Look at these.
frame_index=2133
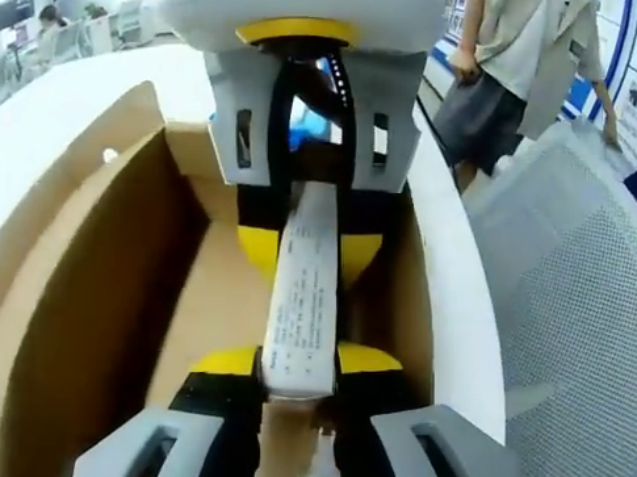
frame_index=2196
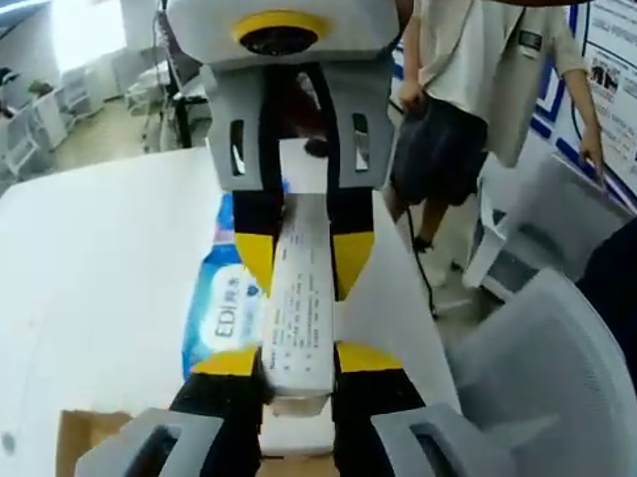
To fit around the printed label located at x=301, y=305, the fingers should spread 2.9 centimeters.
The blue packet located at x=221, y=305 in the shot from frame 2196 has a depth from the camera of 28.2 centimeters.
